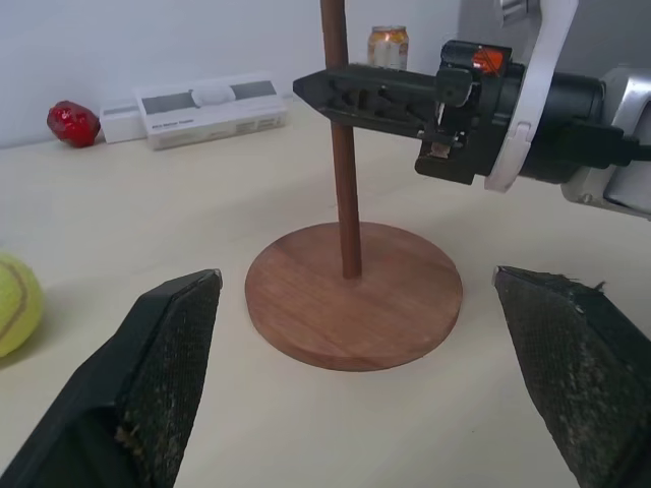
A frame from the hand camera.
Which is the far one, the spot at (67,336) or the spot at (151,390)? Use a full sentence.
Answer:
Out of the spot at (67,336) and the spot at (151,390), the one further from the camera is the spot at (67,336).
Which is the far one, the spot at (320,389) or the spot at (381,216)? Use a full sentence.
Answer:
Out of the spot at (320,389) and the spot at (381,216), the one further from the camera is the spot at (381,216).
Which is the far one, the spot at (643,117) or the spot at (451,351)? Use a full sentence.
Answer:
Out of the spot at (643,117) and the spot at (451,351), the one further from the camera is the spot at (451,351).
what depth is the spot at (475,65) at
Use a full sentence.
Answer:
From the viewpoint of this photo, the spot at (475,65) is 17.4 cm away.
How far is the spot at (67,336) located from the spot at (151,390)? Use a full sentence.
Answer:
The segment joining the spot at (67,336) and the spot at (151,390) has a length of 22.2 cm.
